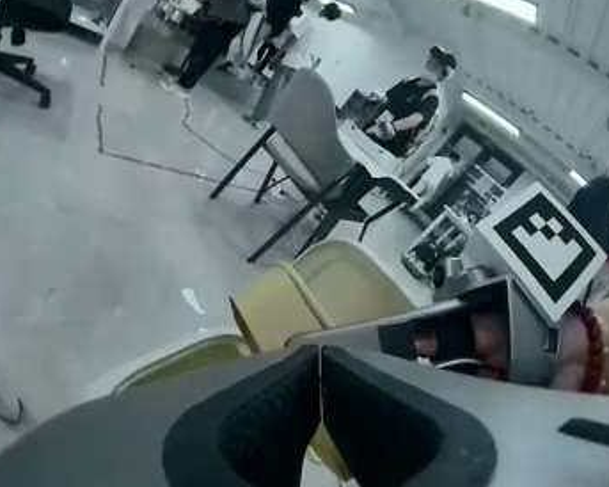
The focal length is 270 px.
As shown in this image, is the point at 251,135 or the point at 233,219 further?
the point at 251,135

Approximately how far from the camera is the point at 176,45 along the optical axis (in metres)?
2.490

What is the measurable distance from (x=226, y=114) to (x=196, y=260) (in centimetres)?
207.9

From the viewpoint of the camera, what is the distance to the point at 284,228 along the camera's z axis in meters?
1.154

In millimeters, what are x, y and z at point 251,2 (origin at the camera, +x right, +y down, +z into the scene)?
(-472, -1976, 1713)

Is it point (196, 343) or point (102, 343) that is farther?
point (102, 343)

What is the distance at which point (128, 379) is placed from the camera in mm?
251

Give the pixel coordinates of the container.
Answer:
(286, 295)

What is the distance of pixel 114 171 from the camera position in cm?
99.9

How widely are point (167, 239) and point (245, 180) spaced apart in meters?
0.908

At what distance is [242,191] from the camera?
1.633 m

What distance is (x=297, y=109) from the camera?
94.0cm

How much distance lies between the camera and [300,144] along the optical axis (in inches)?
38.25

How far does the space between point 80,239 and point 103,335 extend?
32.5cm

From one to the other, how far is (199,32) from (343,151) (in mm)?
2000

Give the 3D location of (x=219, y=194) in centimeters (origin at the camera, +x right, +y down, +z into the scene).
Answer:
(-47.3, -26.5, 143.9)

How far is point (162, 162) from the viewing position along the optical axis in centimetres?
128.6
